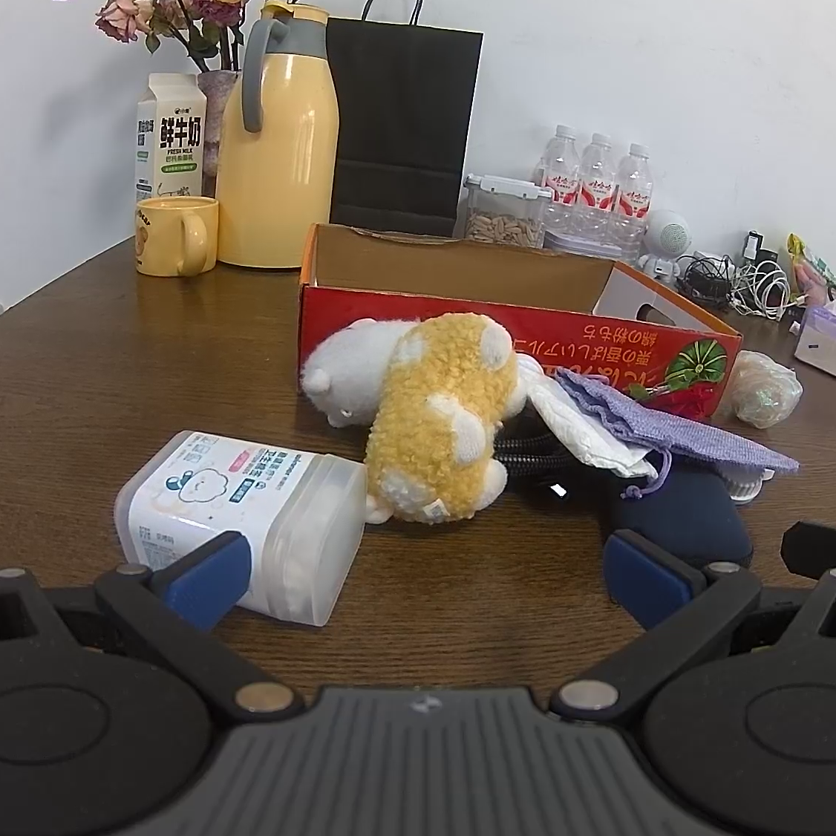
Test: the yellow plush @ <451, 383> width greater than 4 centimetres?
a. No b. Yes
b.
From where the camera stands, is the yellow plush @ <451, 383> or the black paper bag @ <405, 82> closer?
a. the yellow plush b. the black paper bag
a.
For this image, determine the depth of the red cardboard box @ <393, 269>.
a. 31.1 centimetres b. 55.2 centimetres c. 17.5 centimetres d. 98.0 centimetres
b.
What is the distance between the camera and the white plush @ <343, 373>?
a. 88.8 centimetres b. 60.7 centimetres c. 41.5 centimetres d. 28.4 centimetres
d.
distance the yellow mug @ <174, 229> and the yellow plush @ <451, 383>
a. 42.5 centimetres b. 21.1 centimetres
a.
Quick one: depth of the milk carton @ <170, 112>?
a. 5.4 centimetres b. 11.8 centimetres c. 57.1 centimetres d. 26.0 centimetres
c.
